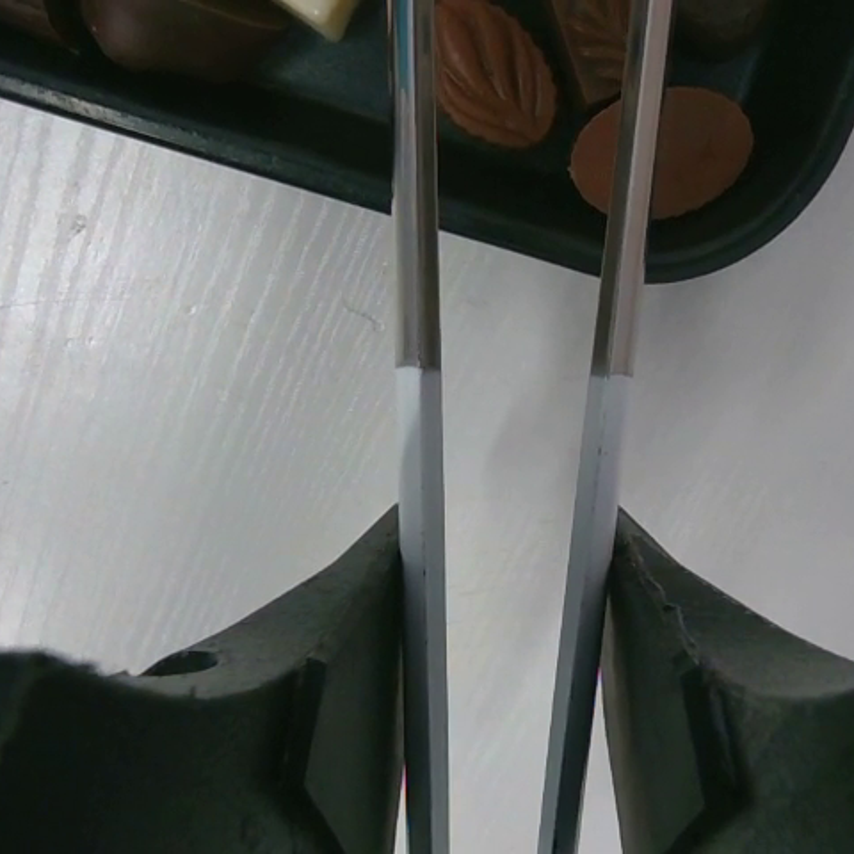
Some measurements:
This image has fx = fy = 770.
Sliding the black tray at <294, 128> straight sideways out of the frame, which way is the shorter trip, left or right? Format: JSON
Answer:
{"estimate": "left"}
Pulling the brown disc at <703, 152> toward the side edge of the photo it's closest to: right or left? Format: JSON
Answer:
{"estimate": "right"}
